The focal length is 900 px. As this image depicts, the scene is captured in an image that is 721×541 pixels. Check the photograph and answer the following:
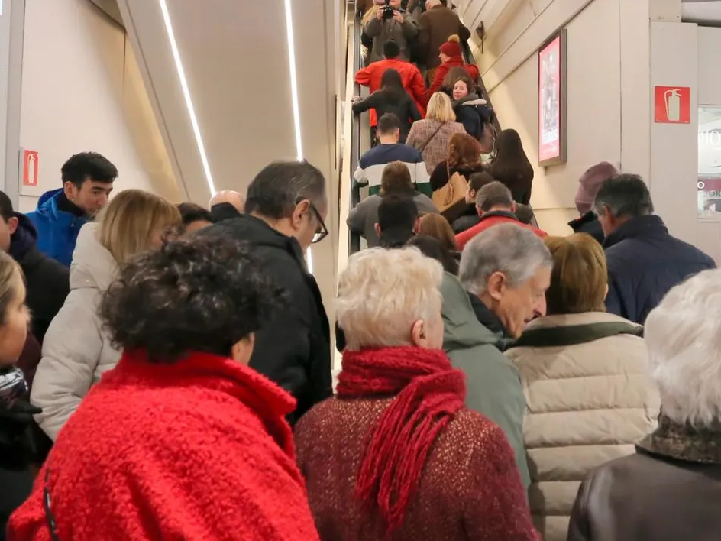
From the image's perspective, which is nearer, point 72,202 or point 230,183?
point 72,202

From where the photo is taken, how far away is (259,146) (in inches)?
354

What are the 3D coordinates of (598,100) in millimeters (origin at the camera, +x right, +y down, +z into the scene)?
(1818, -1299, 6723)

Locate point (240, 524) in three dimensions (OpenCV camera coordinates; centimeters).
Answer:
(-17, 36, 128)

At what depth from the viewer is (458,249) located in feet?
14.4

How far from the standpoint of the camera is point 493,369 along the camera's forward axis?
2.09 metres

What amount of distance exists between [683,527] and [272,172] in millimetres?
1730

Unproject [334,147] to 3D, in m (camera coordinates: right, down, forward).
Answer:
(-0.26, -1.33, 9.83)

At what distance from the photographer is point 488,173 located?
6718 millimetres

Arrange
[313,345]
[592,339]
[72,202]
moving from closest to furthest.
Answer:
[592,339] < [313,345] < [72,202]

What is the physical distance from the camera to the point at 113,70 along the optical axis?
8.13m

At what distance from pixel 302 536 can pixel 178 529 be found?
0.18 meters

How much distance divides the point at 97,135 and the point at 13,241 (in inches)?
161

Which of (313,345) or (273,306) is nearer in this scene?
(273,306)

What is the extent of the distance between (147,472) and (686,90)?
5.29m

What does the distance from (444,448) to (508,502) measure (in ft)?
0.50

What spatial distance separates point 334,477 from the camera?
5.42 feet

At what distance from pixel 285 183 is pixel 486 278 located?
2.14 feet

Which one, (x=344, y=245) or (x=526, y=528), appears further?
(x=344, y=245)

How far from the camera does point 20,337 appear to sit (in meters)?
1.77

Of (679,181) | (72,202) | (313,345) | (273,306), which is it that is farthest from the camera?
(679,181)

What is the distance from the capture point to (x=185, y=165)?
29.6ft

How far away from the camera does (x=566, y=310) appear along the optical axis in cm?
227
